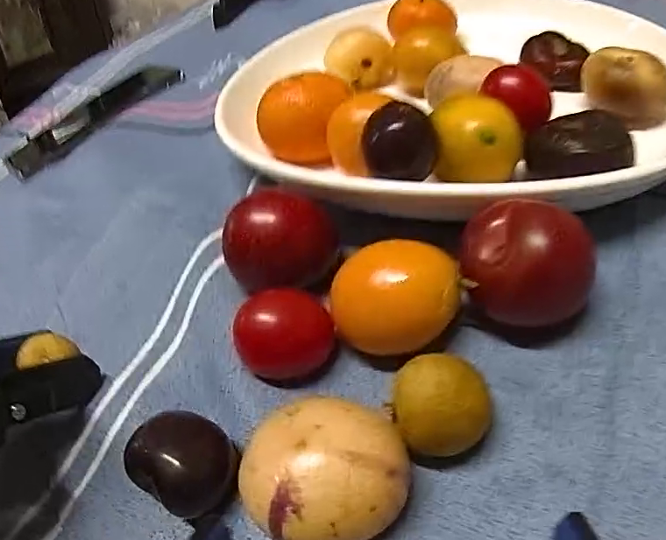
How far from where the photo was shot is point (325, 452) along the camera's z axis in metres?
0.112

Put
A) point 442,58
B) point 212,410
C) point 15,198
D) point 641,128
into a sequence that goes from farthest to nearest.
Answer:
point 15,198, point 442,58, point 641,128, point 212,410

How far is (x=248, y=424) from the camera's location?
0.508 ft

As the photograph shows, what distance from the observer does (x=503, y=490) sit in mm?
121

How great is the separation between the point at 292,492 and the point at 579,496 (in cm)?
7.1

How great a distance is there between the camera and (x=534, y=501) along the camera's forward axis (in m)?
0.117

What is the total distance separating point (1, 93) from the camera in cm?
166.9

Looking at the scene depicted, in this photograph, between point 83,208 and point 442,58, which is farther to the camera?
point 83,208

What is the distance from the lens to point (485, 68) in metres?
0.227

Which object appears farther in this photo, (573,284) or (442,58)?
(442,58)

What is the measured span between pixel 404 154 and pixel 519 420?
90mm

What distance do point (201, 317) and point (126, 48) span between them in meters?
0.459

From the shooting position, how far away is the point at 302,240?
0.579 feet

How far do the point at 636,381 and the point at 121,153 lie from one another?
31.7cm

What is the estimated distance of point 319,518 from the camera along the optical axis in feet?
0.352

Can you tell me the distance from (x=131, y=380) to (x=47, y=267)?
113 millimetres

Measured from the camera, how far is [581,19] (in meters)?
0.295

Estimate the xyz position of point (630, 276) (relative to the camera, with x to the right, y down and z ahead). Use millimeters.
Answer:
(100, -2, 163)

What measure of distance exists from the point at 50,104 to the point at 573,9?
1.473ft

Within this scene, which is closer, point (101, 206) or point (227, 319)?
point (227, 319)

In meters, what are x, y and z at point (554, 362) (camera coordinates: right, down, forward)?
(0.065, 0.026, 0.147)

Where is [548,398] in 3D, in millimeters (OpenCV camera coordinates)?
(60, 35, 138)

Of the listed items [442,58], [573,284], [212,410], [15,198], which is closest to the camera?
[573,284]
